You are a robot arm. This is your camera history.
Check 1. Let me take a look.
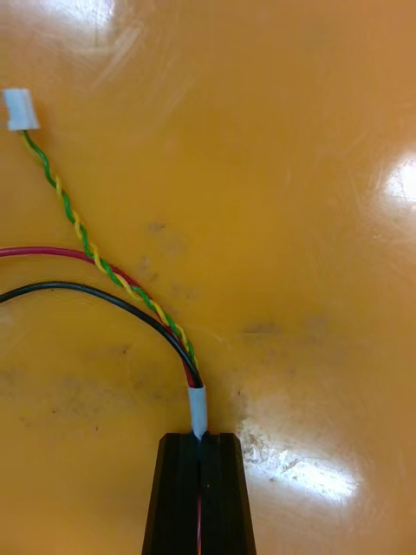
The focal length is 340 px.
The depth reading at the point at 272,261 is 9 cm.
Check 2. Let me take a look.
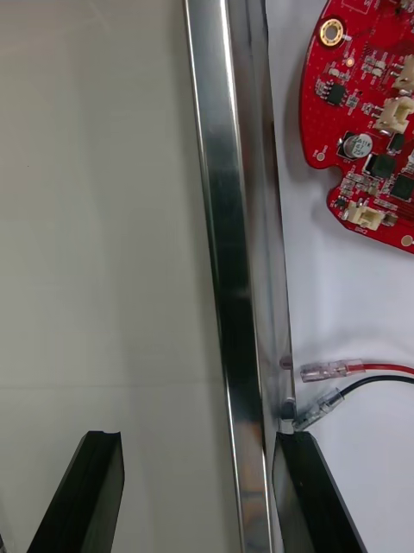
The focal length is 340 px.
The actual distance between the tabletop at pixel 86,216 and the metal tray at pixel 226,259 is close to 6 cm.
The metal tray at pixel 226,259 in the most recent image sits 9 cm from the camera.
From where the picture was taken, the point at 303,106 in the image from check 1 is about 8 cm away.
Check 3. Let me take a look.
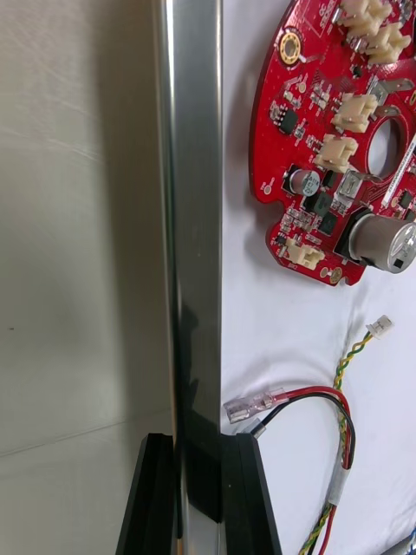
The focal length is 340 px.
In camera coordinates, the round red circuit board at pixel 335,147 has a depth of 12 cm.
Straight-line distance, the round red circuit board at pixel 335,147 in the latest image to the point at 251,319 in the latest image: 7 cm.
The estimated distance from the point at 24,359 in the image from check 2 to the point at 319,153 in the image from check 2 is 14 cm.
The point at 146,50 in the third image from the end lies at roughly 7 cm from the camera.
